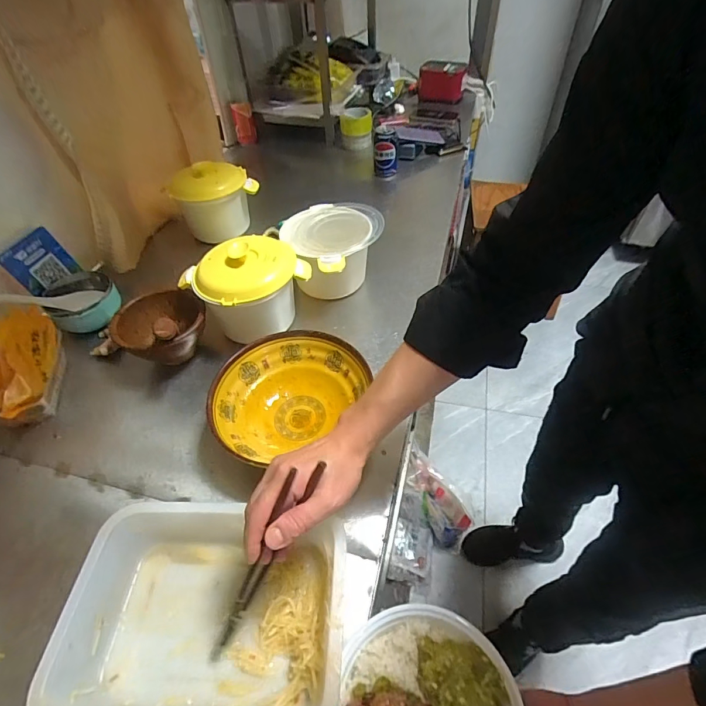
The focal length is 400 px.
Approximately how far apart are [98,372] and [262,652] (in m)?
0.53

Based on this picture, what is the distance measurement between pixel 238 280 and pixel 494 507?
3.560 feet

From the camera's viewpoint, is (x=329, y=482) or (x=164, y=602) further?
(x=164, y=602)

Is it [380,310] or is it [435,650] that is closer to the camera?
[435,650]

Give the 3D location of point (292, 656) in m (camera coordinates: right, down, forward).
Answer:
(-0.063, 0.314, 0.419)

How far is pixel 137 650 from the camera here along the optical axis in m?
0.44

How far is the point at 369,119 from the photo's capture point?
1302 millimetres

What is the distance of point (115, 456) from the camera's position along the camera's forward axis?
0.61m

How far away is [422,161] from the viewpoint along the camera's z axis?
123.5 cm

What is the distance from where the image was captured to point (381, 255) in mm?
1259

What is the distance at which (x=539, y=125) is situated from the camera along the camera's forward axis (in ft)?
6.86

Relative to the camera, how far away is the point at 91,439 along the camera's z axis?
62.9 centimetres

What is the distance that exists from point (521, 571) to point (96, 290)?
4.230ft

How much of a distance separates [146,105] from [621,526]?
4.392ft

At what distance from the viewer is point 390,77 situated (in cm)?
158.1

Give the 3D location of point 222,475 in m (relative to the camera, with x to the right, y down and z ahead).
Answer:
(-0.199, 0.186, 0.617)

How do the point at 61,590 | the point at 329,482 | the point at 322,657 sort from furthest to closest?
1. the point at 61,590
2. the point at 322,657
3. the point at 329,482

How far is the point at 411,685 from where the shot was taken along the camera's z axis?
0.37 metres

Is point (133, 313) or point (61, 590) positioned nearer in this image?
point (61, 590)

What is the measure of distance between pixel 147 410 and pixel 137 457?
0.08 m

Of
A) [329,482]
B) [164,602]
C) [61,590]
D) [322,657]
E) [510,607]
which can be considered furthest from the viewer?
[510,607]

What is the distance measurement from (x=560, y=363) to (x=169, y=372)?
144.0 centimetres

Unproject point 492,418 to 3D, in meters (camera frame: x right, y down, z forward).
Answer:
(0.504, 0.239, 1.468)
